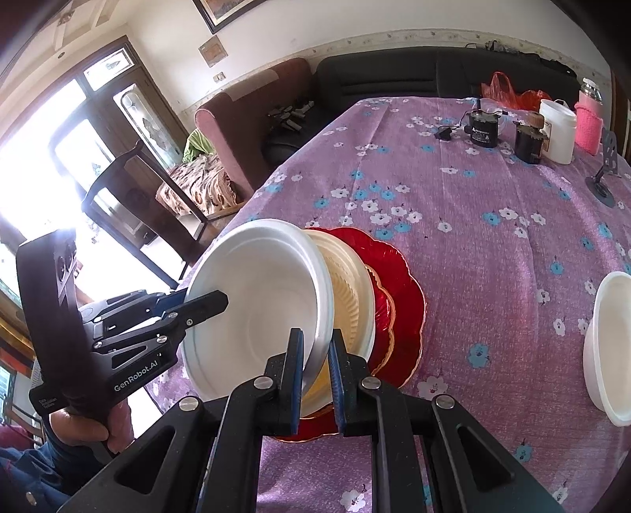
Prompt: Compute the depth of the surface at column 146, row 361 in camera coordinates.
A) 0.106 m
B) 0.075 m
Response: A

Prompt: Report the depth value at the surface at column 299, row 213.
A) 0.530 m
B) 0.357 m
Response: B

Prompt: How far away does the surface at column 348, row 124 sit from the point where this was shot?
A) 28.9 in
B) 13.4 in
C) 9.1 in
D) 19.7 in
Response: D

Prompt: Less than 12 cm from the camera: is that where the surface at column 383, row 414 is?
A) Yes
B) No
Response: A

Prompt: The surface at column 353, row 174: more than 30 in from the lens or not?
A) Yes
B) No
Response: B

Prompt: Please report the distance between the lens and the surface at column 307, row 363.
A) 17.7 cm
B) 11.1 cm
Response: B

